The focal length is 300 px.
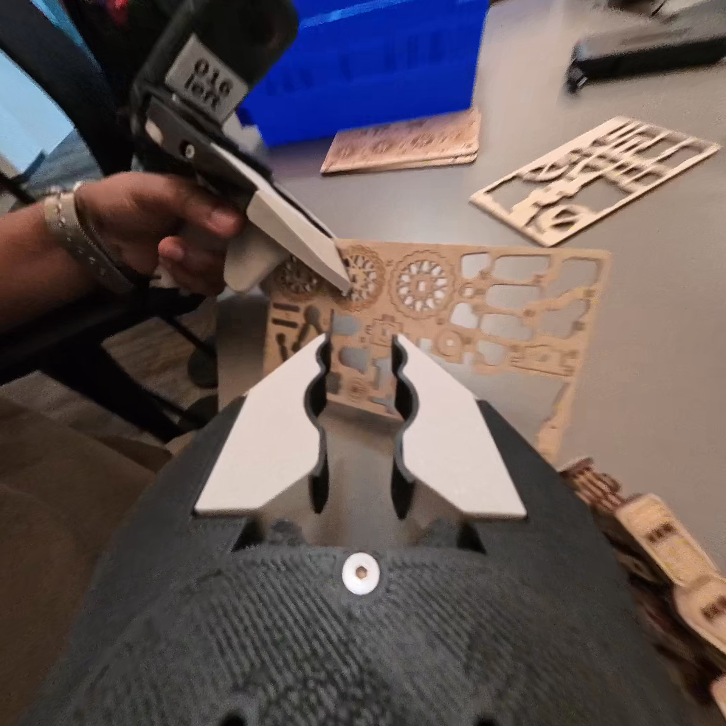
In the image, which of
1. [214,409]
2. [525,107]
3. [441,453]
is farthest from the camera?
[214,409]

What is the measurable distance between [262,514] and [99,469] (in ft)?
0.713

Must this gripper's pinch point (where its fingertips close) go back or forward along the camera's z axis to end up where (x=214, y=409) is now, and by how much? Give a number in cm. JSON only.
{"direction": "forward", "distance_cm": 89.6}

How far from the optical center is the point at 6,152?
2788mm

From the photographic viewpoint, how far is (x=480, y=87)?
38.0cm

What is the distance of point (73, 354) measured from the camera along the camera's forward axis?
0.931 ft

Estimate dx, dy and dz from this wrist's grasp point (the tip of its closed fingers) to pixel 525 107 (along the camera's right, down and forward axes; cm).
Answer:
(17.9, -26.7, 18.2)

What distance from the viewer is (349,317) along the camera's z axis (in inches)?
7.66

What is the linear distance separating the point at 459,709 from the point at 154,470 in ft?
0.894

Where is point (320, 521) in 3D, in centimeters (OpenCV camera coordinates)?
(-2.3, 8.5, 16.3)

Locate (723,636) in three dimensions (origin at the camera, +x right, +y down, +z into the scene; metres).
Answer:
(0.102, 0.077, 0.086)

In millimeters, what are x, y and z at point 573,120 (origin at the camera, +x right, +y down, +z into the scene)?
(210, -242, 304)

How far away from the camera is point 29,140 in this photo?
2991 mm

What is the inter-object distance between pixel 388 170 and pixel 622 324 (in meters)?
0.266

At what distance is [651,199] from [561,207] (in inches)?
2.45

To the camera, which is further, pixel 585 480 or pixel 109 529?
pixel 109 529

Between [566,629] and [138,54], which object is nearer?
[566,629]

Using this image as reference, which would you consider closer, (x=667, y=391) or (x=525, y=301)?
(x=667, y=391)

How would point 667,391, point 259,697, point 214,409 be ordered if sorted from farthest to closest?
point 214,409
point 667,391
point 259,697

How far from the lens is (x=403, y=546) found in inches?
5.88

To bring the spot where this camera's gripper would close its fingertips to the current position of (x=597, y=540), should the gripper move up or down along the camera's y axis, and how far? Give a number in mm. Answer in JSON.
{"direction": "down", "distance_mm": 48}

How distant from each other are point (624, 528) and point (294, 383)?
117mm

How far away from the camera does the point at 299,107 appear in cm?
36.6

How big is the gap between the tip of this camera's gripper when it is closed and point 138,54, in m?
1.031

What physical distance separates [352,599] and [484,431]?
0.171 feet

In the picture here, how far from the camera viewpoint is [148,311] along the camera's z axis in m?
0.264

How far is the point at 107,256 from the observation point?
0.707 ft
